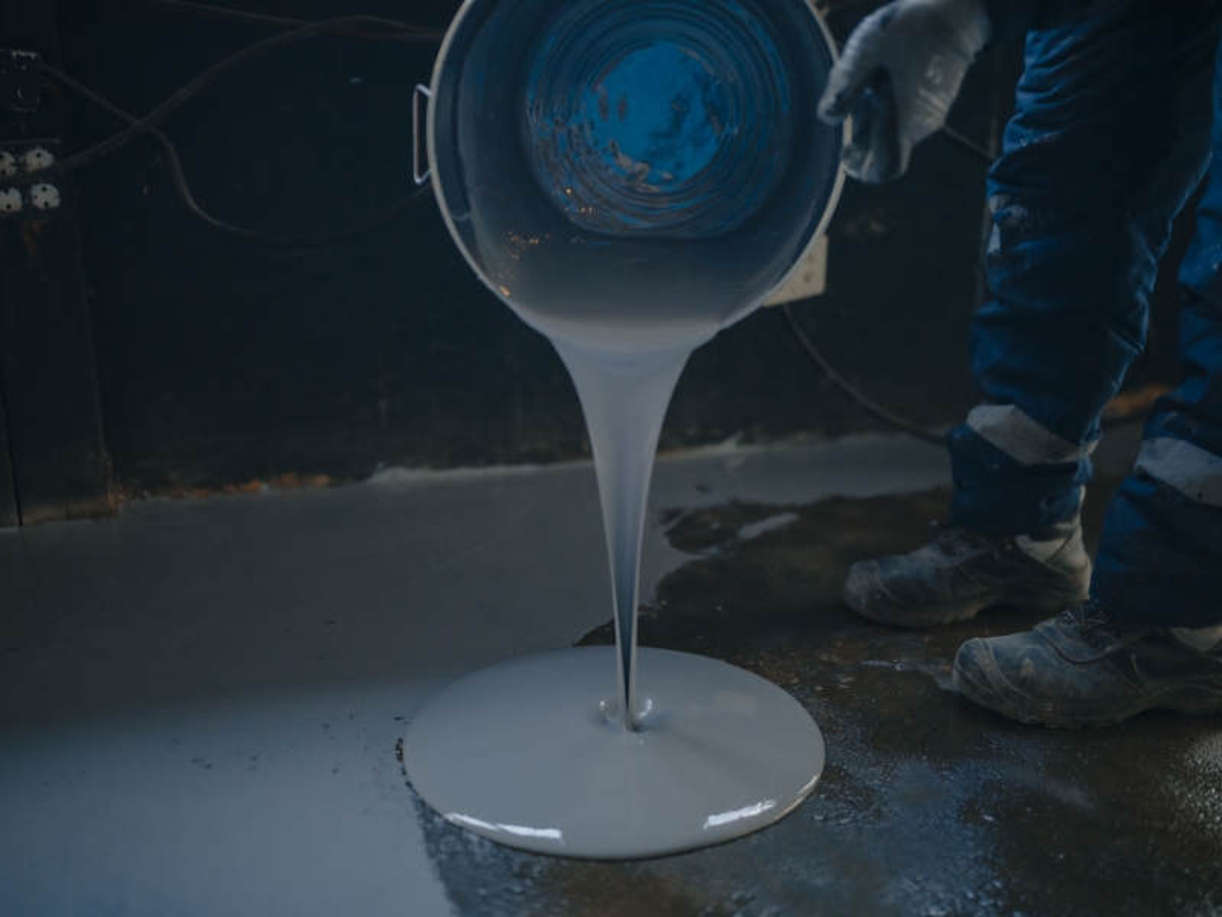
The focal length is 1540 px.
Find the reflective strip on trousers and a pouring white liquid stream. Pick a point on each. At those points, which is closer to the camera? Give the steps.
Reflective strip on trousers: at (1024, 436), depth ≈ 166.3 cm
Pouring white liquid stream: at (623, 476), depth ≈ 148.3 cm
Depths: 148.3 < 166.3
Answer: pouring white liquid stream
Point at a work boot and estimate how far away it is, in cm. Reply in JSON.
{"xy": [973, 576], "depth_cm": 174.0}
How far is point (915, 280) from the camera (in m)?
2.393
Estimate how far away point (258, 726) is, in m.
1.514
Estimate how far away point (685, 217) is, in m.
1.649
